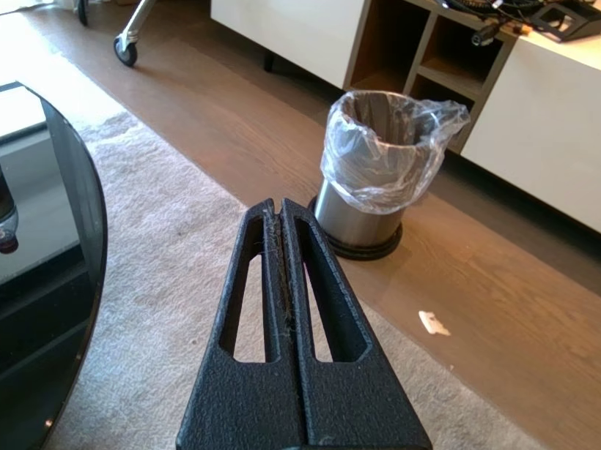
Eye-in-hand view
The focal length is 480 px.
If I'm looking through this camera, how far away is the spot at (x=456, y=50)? -> 49.7 in.
For this photo, is the spot at (x=86, y=132) or the spot at (x=110, y=268) closer to the camera? -> The spot at (x=110, y=268).
Which of the spot at (x=175, y=375) and the spot at (x=500, y=355) is at the front, depth-wise? -> The spot at (x=175, y=375).
Camera-to-rug located at (x=163, y=264) range? -> 39.4 in.
Is the spot at (x=524, y=358) out past 20 in from the camera? Write 1 for yes and 0 for no. -> 1
How much is the distance from the spot at (x=86, y=132) to the rug located at (x=163, y=264)? -> 21.1 in.
Quick check: how far is the spot at (x=528, y=268) from the spot at (x=524, y=358)? -> 10.0 in.
